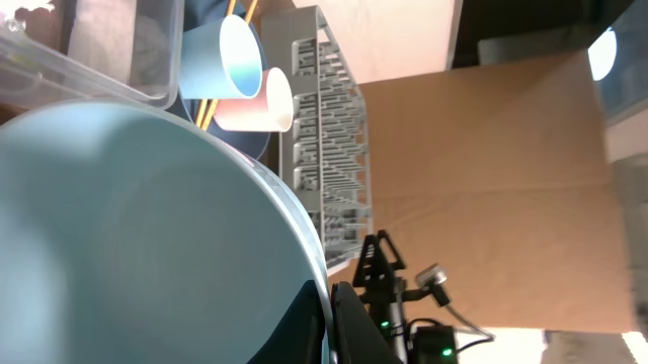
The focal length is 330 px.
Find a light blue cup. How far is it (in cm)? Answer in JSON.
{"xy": [221, 70], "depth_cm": 28.4}
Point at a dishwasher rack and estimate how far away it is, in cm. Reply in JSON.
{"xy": [331, 190], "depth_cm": 85.7}
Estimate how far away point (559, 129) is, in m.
1.00
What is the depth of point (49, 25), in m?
0.22
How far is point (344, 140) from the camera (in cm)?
84.3
